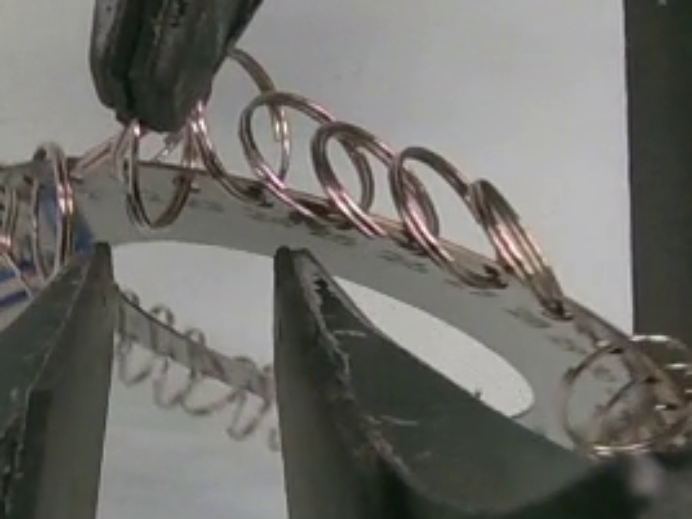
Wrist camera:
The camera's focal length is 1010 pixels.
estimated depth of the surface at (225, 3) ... 0.120 m
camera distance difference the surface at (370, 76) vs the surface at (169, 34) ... 0.244 m
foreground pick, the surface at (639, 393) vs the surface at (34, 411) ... the surface at (34, 411)
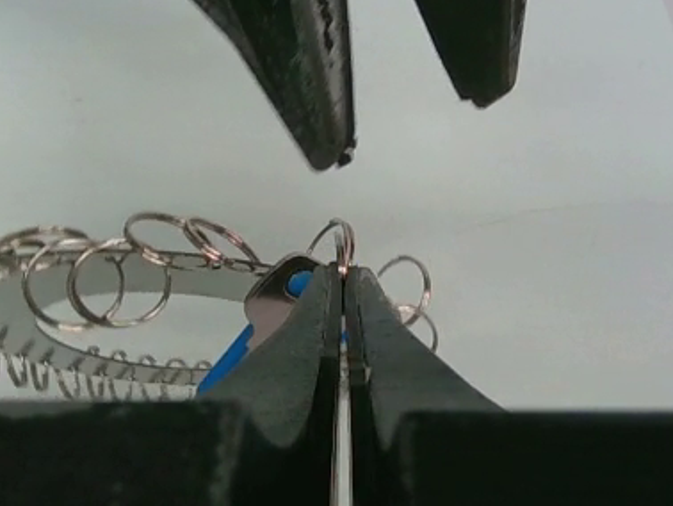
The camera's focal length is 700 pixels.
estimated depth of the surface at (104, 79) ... 0.415 m
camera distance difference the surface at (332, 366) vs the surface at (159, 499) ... 0.060 m
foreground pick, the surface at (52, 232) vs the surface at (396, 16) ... the surface at (52, 232)
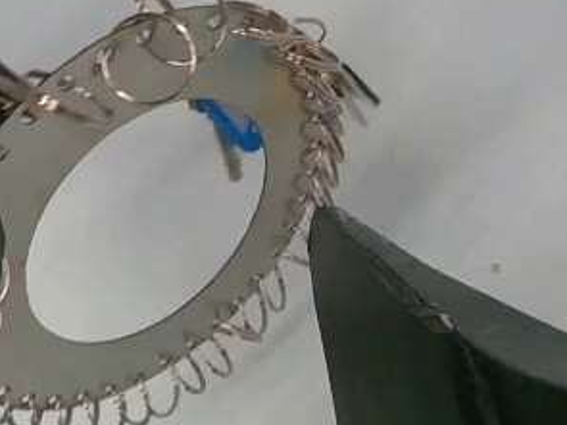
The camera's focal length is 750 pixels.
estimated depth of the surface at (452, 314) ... 0.097 m
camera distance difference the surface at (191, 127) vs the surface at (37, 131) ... 0.216 m
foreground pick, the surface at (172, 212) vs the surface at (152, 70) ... the surface at (152, 70)
